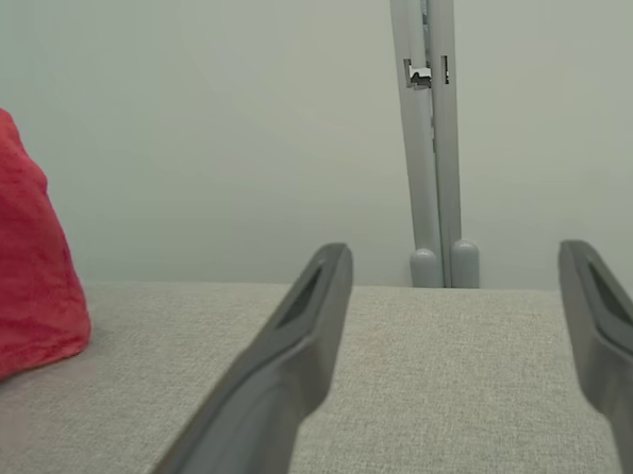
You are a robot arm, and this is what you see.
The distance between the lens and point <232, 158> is seventy-four centimetres.
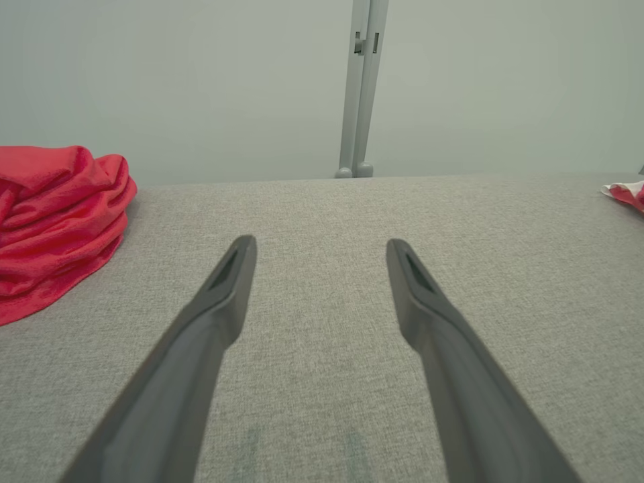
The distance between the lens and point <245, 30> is fifty-two centimetres.
